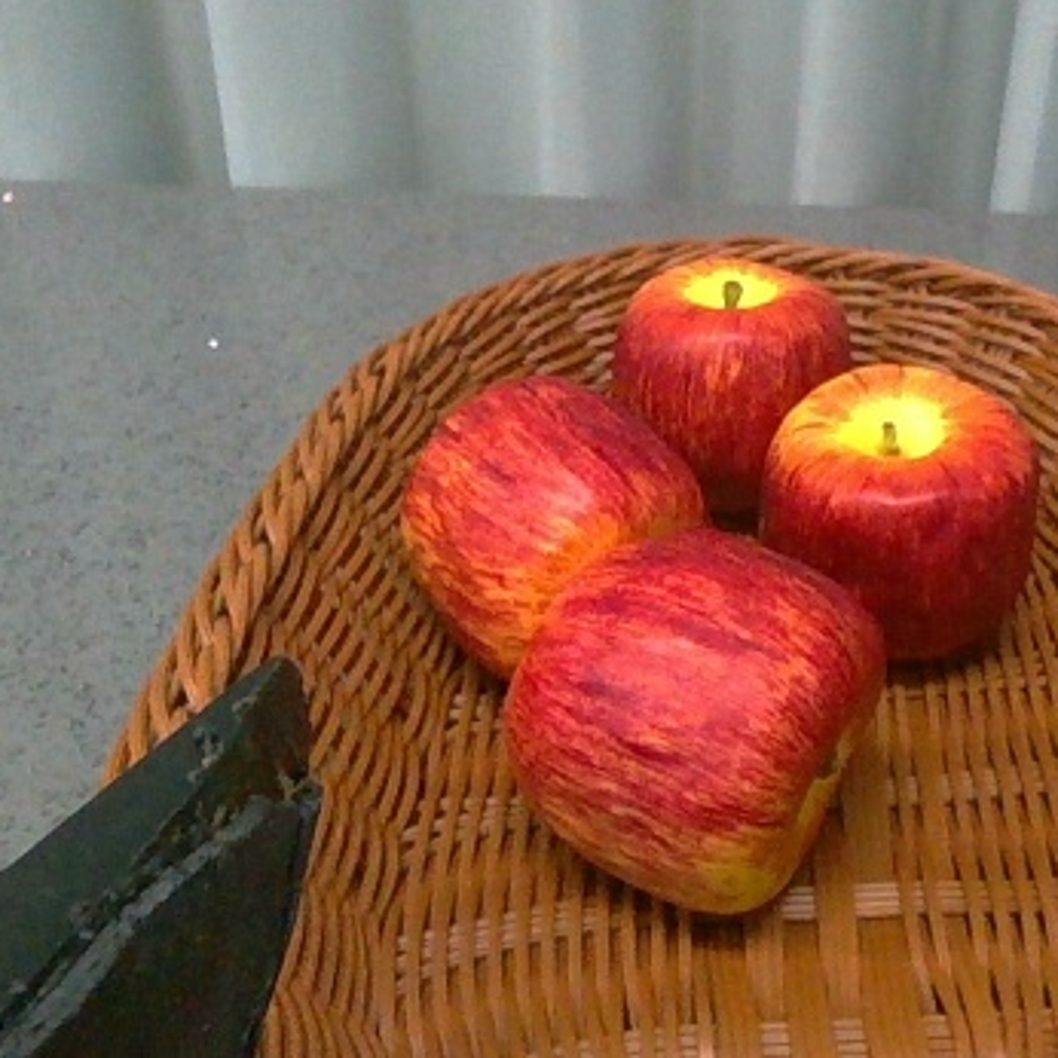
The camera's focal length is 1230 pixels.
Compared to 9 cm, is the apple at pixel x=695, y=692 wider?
No

